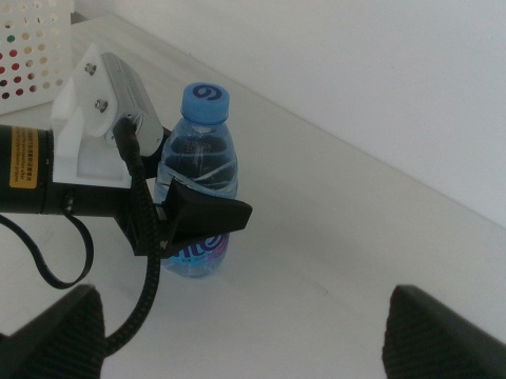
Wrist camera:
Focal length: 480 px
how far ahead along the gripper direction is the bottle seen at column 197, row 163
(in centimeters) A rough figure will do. 21 centimeters
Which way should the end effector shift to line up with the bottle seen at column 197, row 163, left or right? Left
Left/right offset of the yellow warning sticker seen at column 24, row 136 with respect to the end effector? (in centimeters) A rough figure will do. 13 centimeters to the left
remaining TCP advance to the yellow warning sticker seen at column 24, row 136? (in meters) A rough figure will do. 0.18 meters
